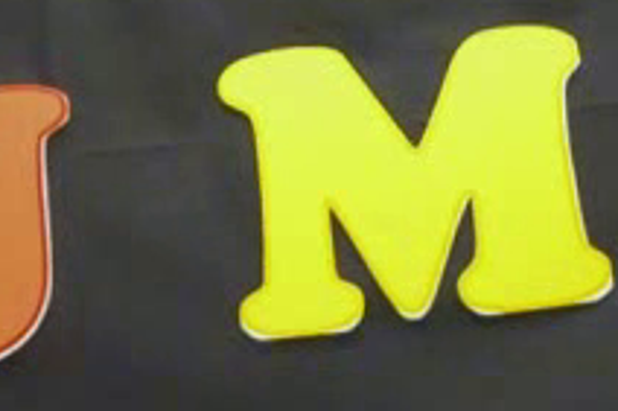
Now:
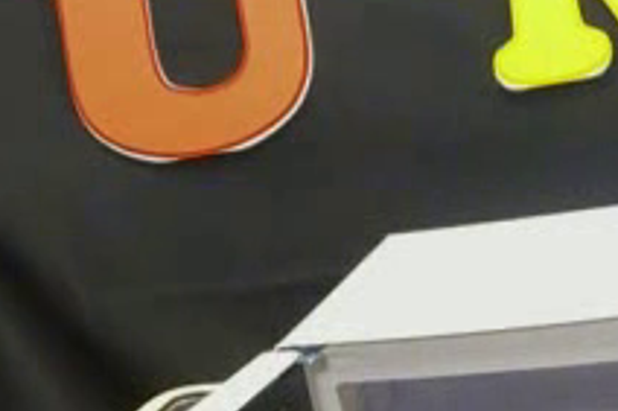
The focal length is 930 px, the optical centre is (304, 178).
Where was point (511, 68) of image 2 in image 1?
[258, 317]
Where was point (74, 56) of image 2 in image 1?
out of view
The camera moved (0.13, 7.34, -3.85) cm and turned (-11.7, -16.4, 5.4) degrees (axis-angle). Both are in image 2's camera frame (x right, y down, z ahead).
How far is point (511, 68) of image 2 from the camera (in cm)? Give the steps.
Same point in image 1: (258, 317)
Lens distortion: too large to triangulate
Estimated depth ≈ 84.1 cm
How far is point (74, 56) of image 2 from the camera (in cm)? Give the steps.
Same point in image 1: out of view, so can't triangulate
Estimated depth ≈ 92.7 cm
